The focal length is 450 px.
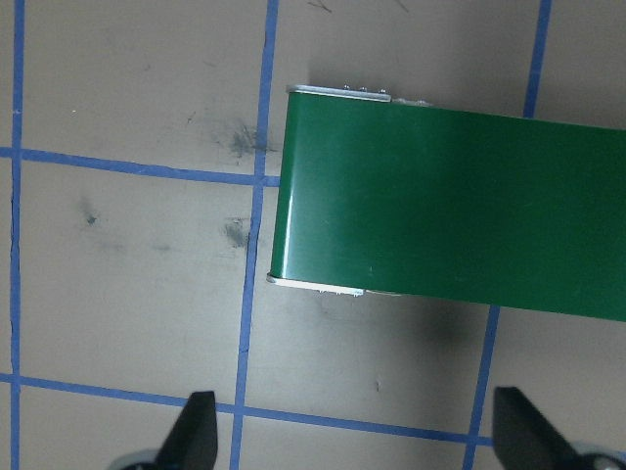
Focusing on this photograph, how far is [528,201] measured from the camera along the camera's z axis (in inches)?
13.94

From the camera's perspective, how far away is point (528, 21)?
1.312 ft

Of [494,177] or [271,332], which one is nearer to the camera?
[494,177]

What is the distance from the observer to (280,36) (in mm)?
413

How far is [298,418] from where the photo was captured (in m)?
0.464

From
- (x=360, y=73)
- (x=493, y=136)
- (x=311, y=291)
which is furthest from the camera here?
(x=311, y=291)

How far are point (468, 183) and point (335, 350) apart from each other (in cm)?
20.9

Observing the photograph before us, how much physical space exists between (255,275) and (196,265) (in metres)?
0.060

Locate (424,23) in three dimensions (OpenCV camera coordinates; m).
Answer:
(0.095, -0.187, 0.405)

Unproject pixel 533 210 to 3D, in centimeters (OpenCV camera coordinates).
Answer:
(16.9, -1.7, 35.5)

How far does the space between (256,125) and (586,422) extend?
0.436 metres

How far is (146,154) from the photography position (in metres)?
0.435

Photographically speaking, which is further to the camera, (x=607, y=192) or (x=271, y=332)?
(x=271, y=332)

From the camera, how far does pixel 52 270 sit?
456mm

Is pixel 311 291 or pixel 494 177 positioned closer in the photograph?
pixel 494 177

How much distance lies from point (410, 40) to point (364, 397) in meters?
0.345

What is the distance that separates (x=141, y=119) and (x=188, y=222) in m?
0.107

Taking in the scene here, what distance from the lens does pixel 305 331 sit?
0.451 metres

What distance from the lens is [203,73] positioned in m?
0.421

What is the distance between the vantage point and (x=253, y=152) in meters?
0.429

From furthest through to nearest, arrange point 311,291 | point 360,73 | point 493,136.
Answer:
point 311,291, point 360,73, point 493,136

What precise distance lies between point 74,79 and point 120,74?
0.045 metres

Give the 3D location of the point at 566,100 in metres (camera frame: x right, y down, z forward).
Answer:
(0.224, -0.119, 0.407)
